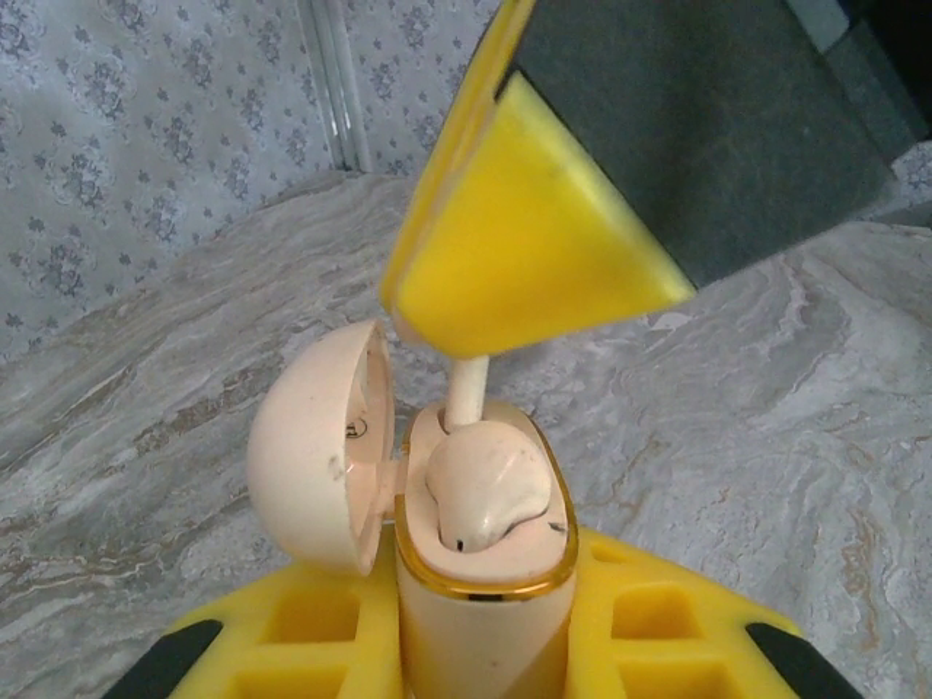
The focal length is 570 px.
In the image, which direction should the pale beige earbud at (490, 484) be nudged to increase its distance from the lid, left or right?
Right.
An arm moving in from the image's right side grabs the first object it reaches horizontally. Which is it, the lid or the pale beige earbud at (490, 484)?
The pale beige earbud.
